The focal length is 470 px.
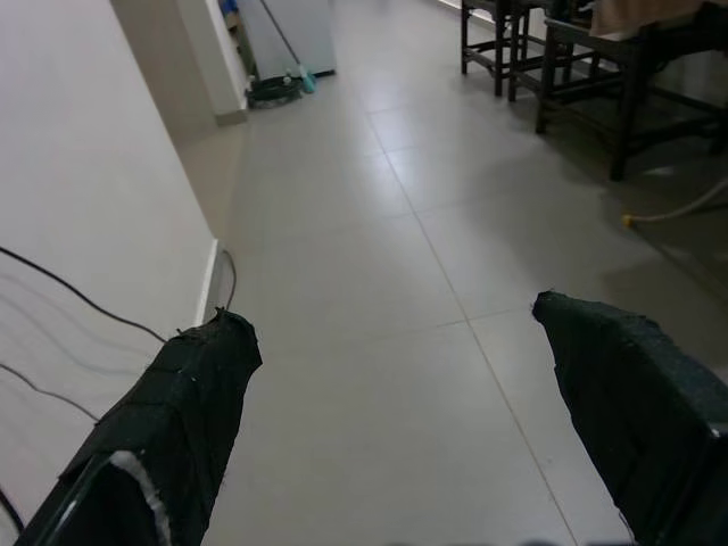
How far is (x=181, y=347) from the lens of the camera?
8.2 centimetres

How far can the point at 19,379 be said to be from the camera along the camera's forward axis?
518 millimetres

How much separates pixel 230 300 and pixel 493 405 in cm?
70.6

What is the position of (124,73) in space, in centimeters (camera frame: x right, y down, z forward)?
(-50.4, -40.7, 96.8)

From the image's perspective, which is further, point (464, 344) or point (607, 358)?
point (464, 344)

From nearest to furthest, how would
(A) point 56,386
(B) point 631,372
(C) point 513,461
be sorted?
(B) point 631,372, (A) point 56,386, (C) point 513,461

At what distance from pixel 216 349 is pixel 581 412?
69 millimetres

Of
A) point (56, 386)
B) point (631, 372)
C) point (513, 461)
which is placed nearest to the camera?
point (631, 372)

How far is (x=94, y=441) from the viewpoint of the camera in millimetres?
63

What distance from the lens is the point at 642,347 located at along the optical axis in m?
0.073

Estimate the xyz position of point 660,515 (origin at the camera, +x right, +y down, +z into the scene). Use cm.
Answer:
(4.3, 3.6, 6.8)

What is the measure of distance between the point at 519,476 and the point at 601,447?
0.791 metres

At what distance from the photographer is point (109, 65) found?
0.913 m

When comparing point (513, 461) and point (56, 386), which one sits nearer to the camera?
point (56, 386)

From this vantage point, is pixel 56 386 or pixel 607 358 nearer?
pixel 607 358

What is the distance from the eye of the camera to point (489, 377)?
3.066 feet

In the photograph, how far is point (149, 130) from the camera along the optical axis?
3.420 ft

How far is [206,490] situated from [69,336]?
662 mm

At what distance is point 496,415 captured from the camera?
34.28 inches

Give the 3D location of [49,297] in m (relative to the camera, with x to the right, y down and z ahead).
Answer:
(-0.408, 0.036, 0.597)

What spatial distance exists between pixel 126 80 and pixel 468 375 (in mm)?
933

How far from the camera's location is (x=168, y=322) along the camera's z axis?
3.113 feet
